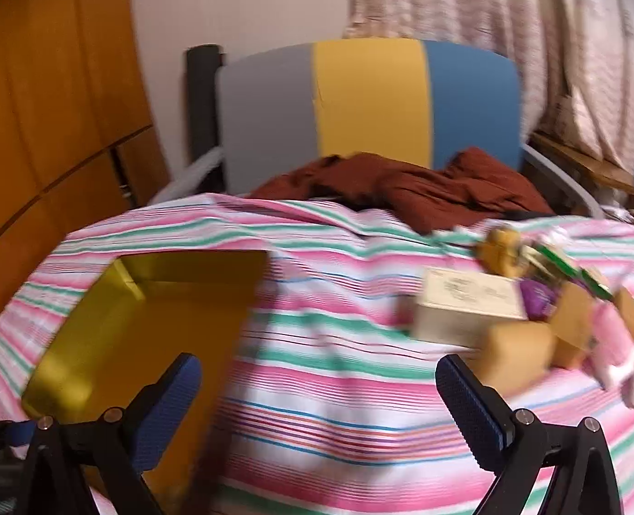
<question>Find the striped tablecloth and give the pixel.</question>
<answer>(343, 391)</answer>
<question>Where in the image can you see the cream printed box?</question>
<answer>(466, 309)</answer>
